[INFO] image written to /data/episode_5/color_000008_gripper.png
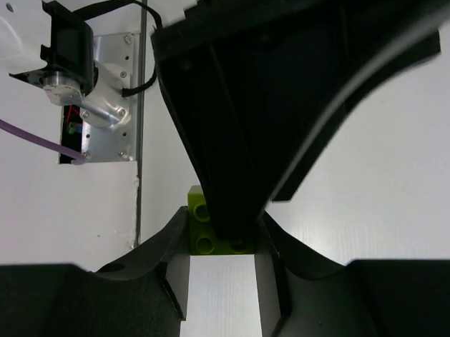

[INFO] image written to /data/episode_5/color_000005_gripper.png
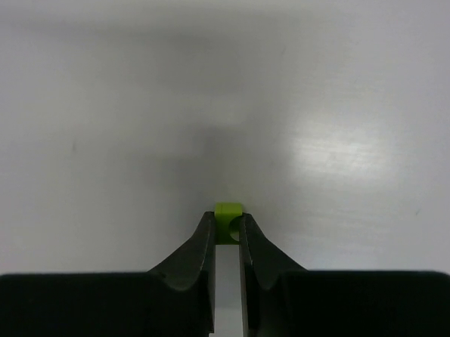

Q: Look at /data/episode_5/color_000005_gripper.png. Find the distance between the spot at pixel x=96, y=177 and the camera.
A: Around 155 millimetres.
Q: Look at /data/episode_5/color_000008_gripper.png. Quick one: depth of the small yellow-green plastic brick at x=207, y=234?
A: Around 131 millimetres.
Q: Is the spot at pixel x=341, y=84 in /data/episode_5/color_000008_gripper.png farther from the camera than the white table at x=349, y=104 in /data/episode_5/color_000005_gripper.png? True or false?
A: False.
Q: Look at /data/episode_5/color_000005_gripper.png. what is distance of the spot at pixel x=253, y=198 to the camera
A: Around 149 millimetres.
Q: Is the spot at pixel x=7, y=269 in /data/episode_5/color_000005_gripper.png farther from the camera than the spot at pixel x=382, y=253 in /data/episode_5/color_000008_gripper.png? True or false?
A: False.
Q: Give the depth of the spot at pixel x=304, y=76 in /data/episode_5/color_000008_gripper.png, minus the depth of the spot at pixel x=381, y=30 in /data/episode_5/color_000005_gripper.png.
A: -38 millimetres.
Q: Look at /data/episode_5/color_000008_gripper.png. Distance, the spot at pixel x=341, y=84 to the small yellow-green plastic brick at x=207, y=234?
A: Around 84 millimetres.
